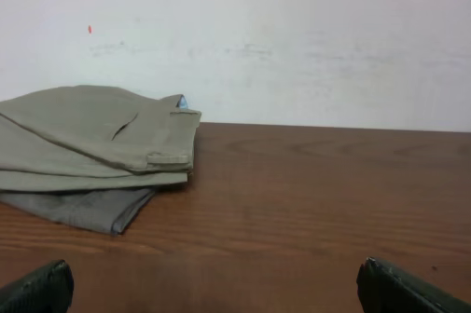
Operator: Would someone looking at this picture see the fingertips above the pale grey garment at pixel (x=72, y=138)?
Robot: nope
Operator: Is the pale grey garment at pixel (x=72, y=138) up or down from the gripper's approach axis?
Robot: down
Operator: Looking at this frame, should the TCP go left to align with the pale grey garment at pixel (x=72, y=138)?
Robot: yep
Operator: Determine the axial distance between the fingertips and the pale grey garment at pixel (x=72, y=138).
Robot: 0.288 meters
